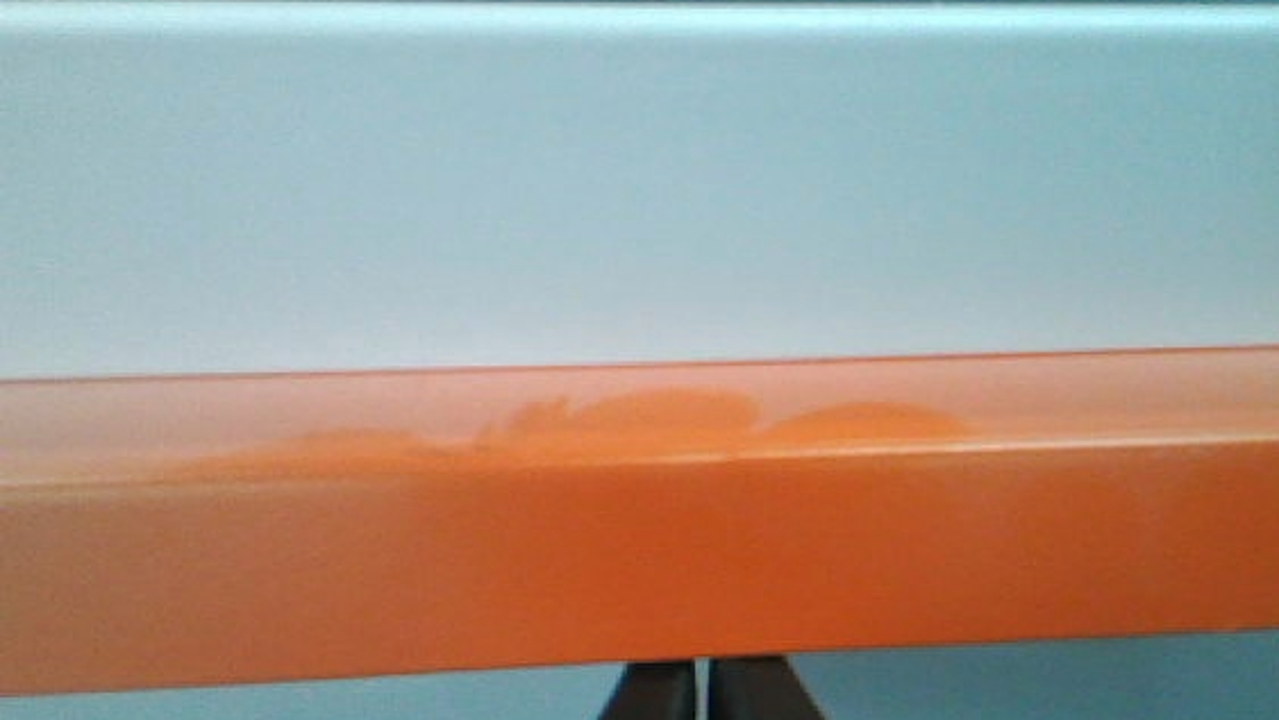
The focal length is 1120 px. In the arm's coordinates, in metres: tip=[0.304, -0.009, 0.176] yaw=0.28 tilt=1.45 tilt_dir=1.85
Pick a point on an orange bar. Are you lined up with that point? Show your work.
Orange bar: pixel (210, 530)
Where the gripper would land, going straight down: (701, 703)
Gap right in the image ≈ -0.045 m
Gap up in the image ≈ -0.006 m, after correcting for the viewing angle (in raw pixels, the point is above the landing spot)
Image right, in the arm's axes = (cos(yaw), sin(yaw)) = (cos(0.28), sin(0.28)) = (0.961, 0.276)
Image up, in the arm's axes = (-sin(yaw), cos(yaw)) = (-0.276, 0.961)
Move = gap right * image right + gap up * image up = -0.045 * (0.961, 0.276) + (-0.006) * (-0.276, 0.961) = (-0.042, -0.018) m
Goal = tip + move = (0.304, -0.009) + (-0.042, -0.018) = (0.262, -0.027) m
Length of the move = sqrt((-0.042)^2 + (-0.018)^2) = 0.046 m
Lined up (within 0.02 m)? 0.046 >= 0.02, so no
